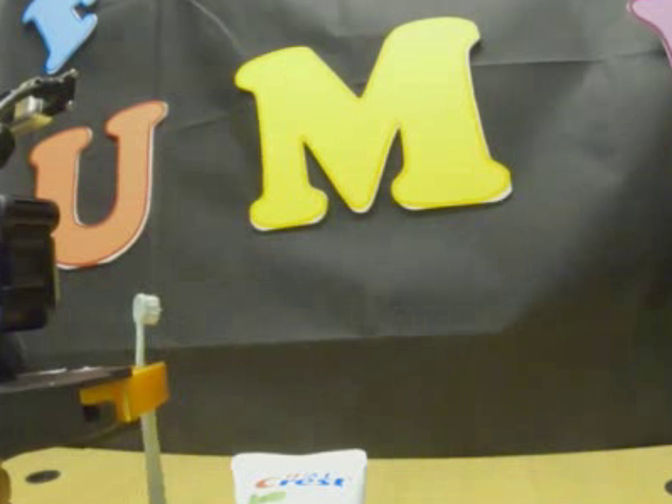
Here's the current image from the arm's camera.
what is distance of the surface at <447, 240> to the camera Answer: About 0.661 meters.
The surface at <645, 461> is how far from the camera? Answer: About 0.514 meters.
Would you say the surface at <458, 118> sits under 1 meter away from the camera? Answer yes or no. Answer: Yes.
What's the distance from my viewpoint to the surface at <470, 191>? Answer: About 0.655 meters.
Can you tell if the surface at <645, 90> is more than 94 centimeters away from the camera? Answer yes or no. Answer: No.
